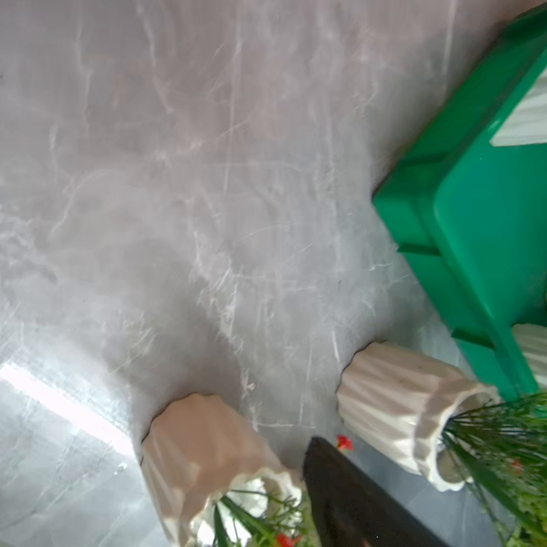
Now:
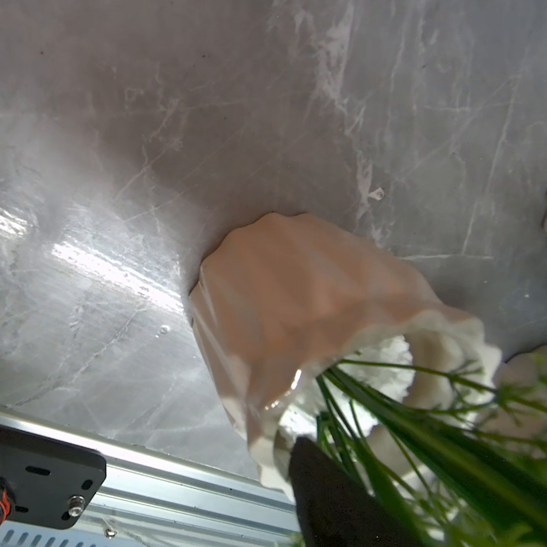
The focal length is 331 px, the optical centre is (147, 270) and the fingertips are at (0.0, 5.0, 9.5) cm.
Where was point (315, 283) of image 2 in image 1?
[216, 443]
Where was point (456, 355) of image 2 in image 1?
[284, 491]
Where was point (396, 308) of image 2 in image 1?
[252, 464]
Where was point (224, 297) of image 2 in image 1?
[166, 446]
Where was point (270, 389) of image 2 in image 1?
[192, 511]
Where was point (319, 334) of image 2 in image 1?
[218, 476]
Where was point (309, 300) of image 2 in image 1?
[213, 454]
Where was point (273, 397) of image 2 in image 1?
[197, 515]
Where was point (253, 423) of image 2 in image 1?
[183, 534]
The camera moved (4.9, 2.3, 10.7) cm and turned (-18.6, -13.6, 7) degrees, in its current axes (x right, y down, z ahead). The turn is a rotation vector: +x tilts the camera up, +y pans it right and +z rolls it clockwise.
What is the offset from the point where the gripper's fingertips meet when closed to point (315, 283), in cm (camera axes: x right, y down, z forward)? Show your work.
Same point in image 1: (216, 443)
Lens distortion: small, but non-square pixels can throw off triangulation
Depth ≈ 11.2 cm
Right of the camera = (x − centre x) × depth ÷ focal length = (315 − 147) × 11.2 ÷ 331 = 5.7 cm
Down from the camera = (y − centre y) × depth ÷ focal length = (283 − 270) × 11.2 ÷ 331 = 0.4 cm
Offset = (right, down, depth) − fingertips = (5.7, 0.4, 11.2) − (0.0, 5.0, 9.5) = (5.7, -4.6, 1.7) cm
Between the fingers? no
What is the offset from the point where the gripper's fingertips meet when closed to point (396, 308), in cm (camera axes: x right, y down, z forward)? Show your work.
Same point in image 1: (252, 464)
Lens distortion: small
Without the rotation = (252, 464) rotated by (18.6, 13.6, -7) degrees = (345, 334)
Shift in x = 345 − 396 = -51 px
Pixels from centre = 345 − 147 = 198 px
Depth = (focal length × move right − pixels from centre × move ahead) ÷ shift = (331 × 4.9 − 198 × 10.7) ÷ (-51) = (1621.9 − 2118.6) ÷ (-51) = -496.7 ÷ (-51) = 9.7 cm
Right of the camera = (x − centre x) × depth ÷ focal length = (396 − 147) × 9.7 ÷ 331 = 7.3 cm
Down from the camera = (y − centre y) × depth ÷ focal length = (308 − 270) × 9.7 ÷ 331 = 1.1 cm
Offset = (right, down, depth) − fingertips = (7.3, 1.1, 9.7) − (0.0, 5.0, 9.5) = (7.3, -3.9, 0.2) cm
Between the fingers? no
